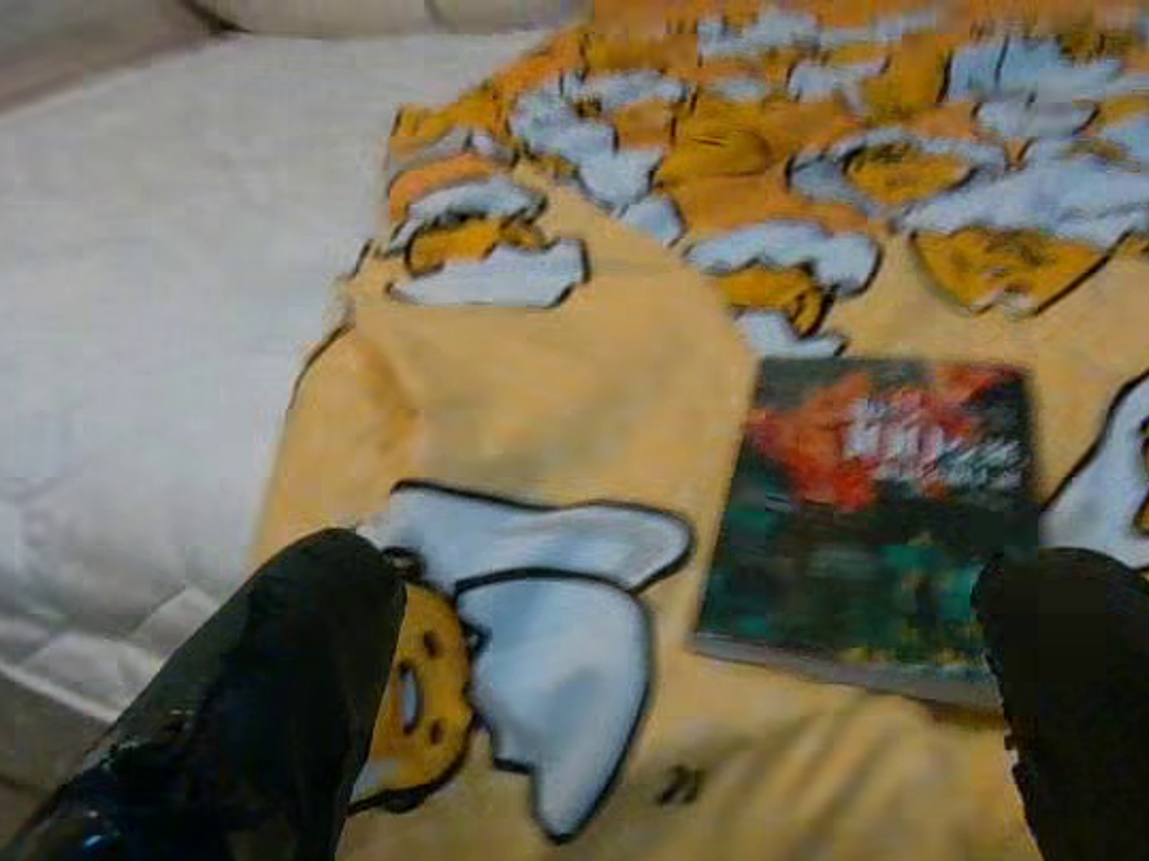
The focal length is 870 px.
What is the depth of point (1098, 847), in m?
0.08
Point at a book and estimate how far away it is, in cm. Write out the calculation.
Location: (881, 474)
Edge pixels: (731, 483), (1032, 547)
Apparent size = sqrt((1032 - 731)**2 + (547 - 483)**2) = 308 px
Real size ~ 13.1 cm
Distance from the camera = focal length * real size / apparent size = 870 * 13.1 / 308 = 37.0 cm
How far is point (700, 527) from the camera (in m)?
0.39
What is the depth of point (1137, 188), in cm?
63.3
